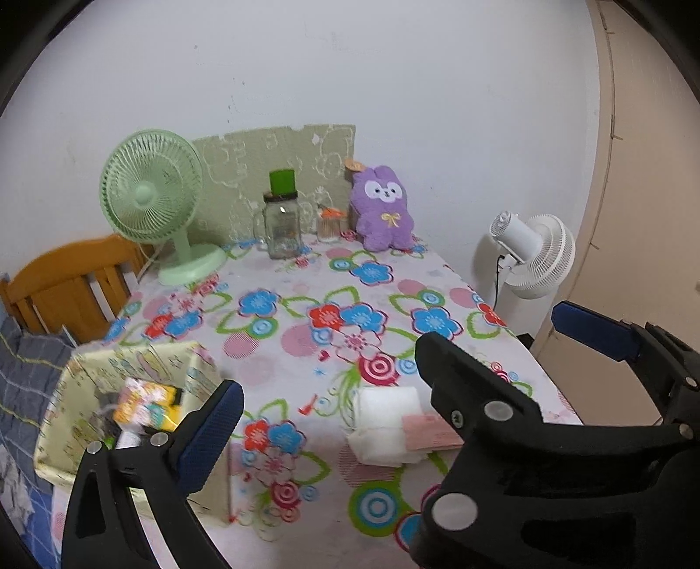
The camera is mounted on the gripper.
Distance from camera: which is greater, the surface at (170, 314) or the surface at (263, 494)?

the surface at (170, 314)

Find the depth of the surface at (216, 251).

~55.6 centimetres

Give me the direct distance from the surface at (265, 381) to the surface at (263, 494).

~14.1 centimetres

Report the depth value at the surface at (265, 381).

~30.7 centimetres

So how much further back is the surface at (554, 391) than the surface at (452, 371), then?

~20.6 centimetres

Quick one: depth of the surface at (318, 512)?

~18.7 centimetres

